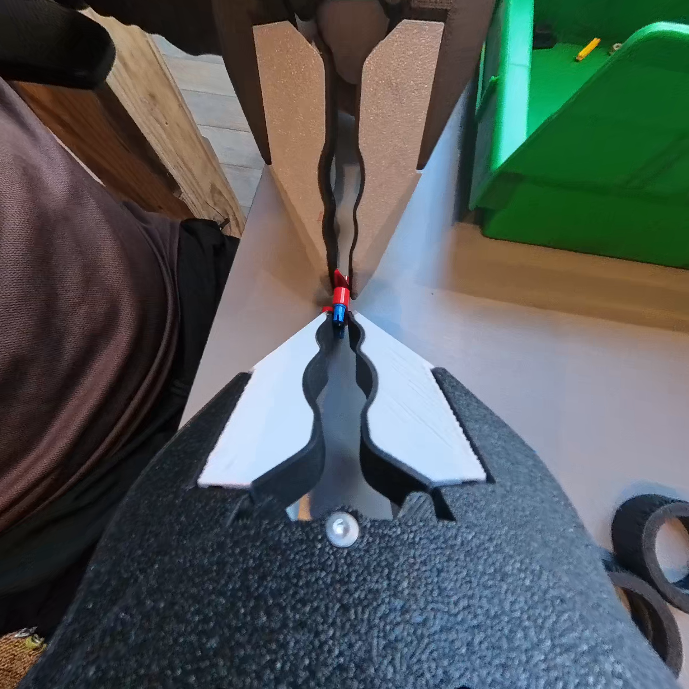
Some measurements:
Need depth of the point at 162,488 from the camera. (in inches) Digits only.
2.4
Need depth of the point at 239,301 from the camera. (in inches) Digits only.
6.5
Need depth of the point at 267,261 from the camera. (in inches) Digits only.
6.8
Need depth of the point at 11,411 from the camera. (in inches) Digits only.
6.1
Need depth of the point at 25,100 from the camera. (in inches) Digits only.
17.9
